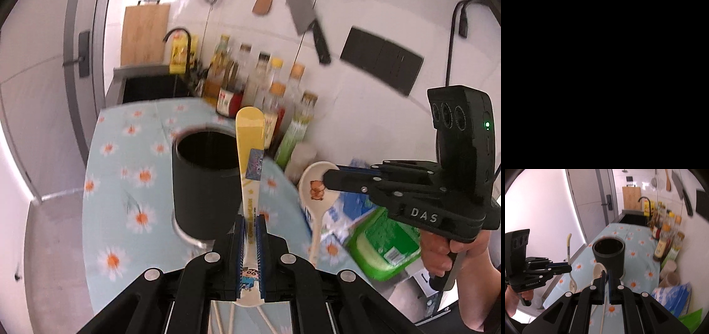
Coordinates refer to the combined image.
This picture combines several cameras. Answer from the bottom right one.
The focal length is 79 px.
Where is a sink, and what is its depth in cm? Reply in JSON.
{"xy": [633, 219], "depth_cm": 99.0}
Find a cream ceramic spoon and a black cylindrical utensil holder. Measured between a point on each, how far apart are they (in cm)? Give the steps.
Cream ceramic spoon: pixel (597, 270), depth ≈ 14.5 cm
Black cylindrical utensil holder: pixel (610, 255), depth ≈ 21.6 cm
Offset across the image ≈ 3.9 cm
Depth offset = 21.6 - 14.5 = 7.1 cm
Straight-line distance = √(offset across the image² + depth offset²) = √(3.9² + 7.1²) = 8.1 cm
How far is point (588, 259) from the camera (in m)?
0.44
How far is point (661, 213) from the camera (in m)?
0.36
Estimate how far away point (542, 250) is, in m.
1.05
